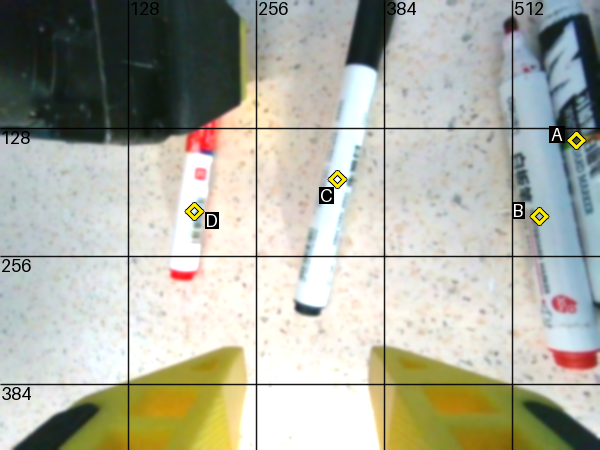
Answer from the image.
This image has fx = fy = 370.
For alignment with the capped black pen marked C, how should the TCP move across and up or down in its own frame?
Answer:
right by 14 millimetres; up by 21 millimetres
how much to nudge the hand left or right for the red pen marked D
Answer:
left by 60 millimetres
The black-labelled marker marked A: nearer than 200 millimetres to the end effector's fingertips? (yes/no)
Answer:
yes
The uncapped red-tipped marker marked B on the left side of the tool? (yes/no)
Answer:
no
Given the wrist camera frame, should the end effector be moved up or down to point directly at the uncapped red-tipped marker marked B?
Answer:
up
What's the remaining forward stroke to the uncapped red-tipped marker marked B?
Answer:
51 millimetres
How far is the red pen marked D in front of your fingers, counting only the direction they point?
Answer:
116 millimetres
